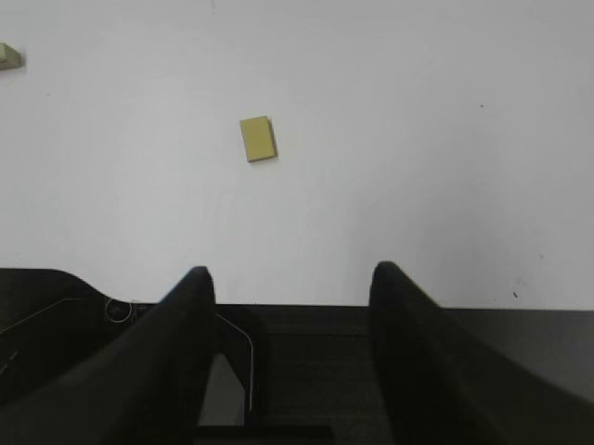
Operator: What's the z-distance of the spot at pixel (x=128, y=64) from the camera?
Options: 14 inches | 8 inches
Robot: 14 inches
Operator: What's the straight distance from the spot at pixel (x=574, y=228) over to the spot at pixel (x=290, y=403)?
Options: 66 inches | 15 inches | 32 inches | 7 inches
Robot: 32 inches
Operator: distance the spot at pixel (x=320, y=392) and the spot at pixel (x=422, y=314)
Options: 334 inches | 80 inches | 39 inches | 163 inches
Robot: 39 inches
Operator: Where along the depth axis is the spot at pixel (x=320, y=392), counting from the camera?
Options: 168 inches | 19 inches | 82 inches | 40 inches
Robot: 40 inches
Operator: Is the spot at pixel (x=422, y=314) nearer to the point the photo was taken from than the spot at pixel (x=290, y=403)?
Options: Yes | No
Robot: Yes
